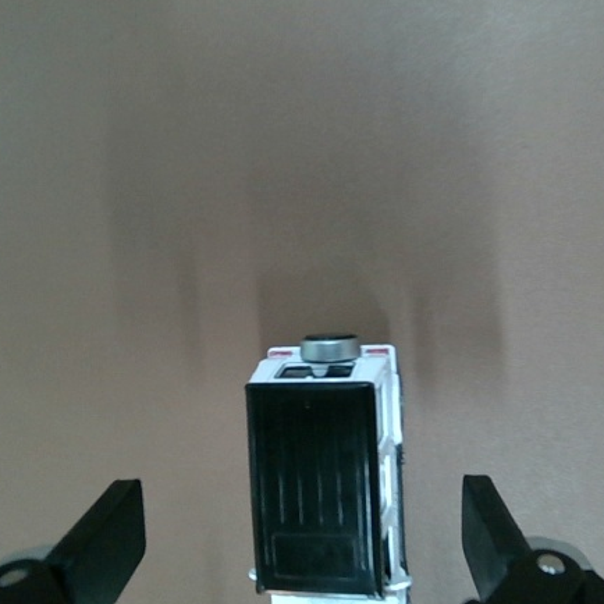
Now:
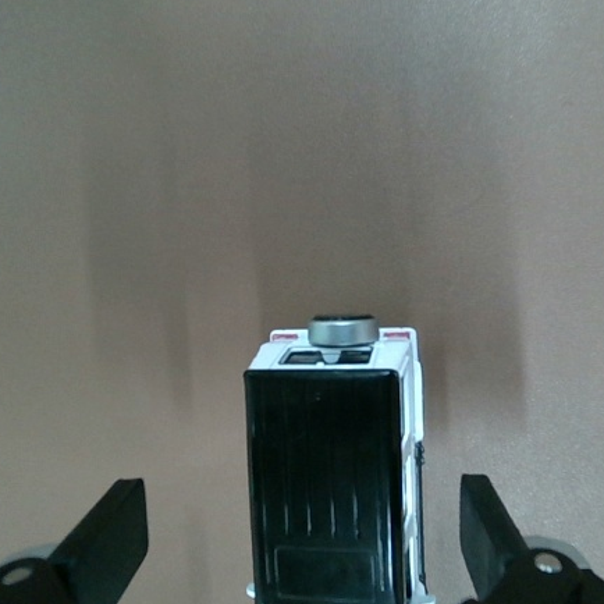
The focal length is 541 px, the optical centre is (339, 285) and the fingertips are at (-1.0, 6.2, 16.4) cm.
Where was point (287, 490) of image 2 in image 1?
[282, 485]
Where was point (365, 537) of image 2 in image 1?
[348, 525]
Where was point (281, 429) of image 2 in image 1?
[277, 433]
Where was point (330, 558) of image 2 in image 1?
[319, 543]
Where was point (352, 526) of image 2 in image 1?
[337, 515]
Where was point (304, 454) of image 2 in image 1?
[296, 455]
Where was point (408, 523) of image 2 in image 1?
[387, 514]
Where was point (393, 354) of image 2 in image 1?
[371, 368]
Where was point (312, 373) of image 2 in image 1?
[302, 386]
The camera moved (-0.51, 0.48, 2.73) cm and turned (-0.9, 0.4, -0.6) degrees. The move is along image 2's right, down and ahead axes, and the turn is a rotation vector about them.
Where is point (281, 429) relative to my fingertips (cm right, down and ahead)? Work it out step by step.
Match in image 1: (277, 433)
Lens distortion: small
Corrected for the turn = (277, 433) rotated by (0.9, -0.4, 0.6) degrees = (272, 423)
Shift in x = 272 − 281 = -9 px, too small to triangulate
Depth by eye ≈ 14.8 cm
Right of the camera = (x − centre x) × depth ÷ focal length = (281 − 339) × 14.8 ÷ 541 = -1.6 cm
Down from the camera = (y − centre y) × depth ÷ focal length = (429 − 285) × 14.8 ÷ 541 = 3.9 cm
From the fingertips = (right, down, depth) − fingertips = (-1.6, 3.9, 14.8) − (-1.0, 6.2, 16.4) = (-0.6, -2.3, -1.6) cm
Between the fingers? no
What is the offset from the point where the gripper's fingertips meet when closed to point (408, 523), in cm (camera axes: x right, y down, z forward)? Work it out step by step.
Match in image 1: (387, 514)
Lens distortion: small
Corrected for the turn = (387, 514) rotated by (0.9, -0.4, 0.6) degrees = (381, 504)
Shift in x = 381 − 408 = -27 px
Pixels from centre = 381 − 339 = 42 px
Depth = (focal length × move right − pixels from centre × move ahead) ÷ shift = (541 × (-0.51) − 42 × 2.73) ÷ (-27) = (-275.91 − 114.66) ÷ (-27) = -390.57 ÷ (-27) = 14.5 cm
Right of the camera = (x − centre x) × depth ÷ focal length = (408 − 339) × 14.5 ÷ 541 = 1.8 cm
Down from the camera = (y − centre y) × depth ÷ focal length = (523 − 285) × 14.5 ÷ 541 = 6.4 cm
From the fingertips = (right, down, depth) − fingertips = (1.8, 6.4, 14.5) − (-1.0, 6.2, 16.4) = (2.8, 0.2, -1.9) cm
Between the fingers? maybe
